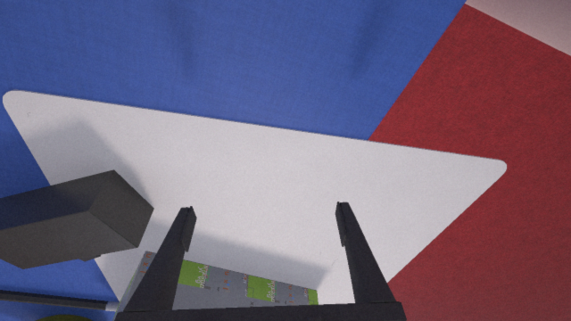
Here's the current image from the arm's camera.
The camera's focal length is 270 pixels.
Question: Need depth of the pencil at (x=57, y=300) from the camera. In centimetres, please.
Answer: Depth: 28.3 centimetres.

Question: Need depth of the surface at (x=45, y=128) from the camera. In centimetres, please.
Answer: Depth: 14.1 centimetres.

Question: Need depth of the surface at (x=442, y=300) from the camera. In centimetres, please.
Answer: Depth: 220.2 centimetres.

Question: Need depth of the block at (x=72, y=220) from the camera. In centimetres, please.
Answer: Depth: 14.5 centimetres.

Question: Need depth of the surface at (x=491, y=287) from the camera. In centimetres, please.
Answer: Depth: 203.4 centimetres.

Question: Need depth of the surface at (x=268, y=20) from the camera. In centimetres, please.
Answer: Depth: 10.9 centimetres.

